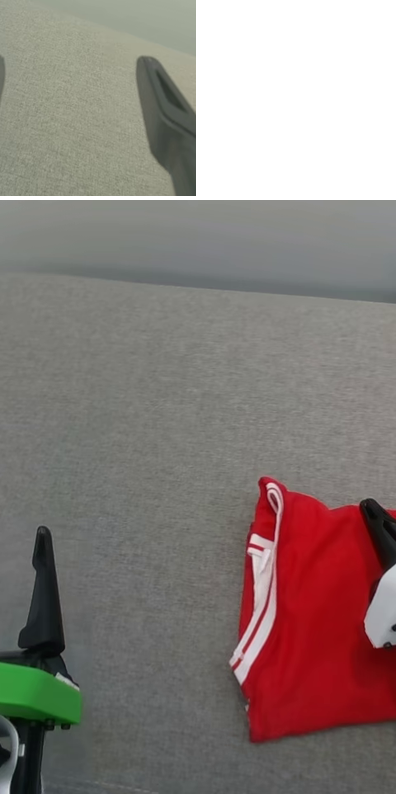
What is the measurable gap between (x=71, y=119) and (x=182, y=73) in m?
0.195

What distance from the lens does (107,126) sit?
0.986 ft

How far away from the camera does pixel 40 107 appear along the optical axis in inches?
11.33

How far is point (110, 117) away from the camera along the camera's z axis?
0.309 meters

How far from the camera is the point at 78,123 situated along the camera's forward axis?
0.290 metres

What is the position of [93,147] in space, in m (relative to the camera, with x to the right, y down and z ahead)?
(-0.005, 0.039, 0.276)

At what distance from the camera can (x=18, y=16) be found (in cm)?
40.6

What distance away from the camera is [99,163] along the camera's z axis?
0.267m

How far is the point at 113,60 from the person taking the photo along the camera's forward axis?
1.280 ft

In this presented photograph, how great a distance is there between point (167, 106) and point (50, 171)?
6.89 inches

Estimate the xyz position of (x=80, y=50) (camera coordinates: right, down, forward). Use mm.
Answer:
(-20, -55, 383)

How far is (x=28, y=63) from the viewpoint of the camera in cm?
32.8

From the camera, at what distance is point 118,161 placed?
27.6cm

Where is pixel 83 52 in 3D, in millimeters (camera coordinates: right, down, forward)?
(-17, -53, 382)
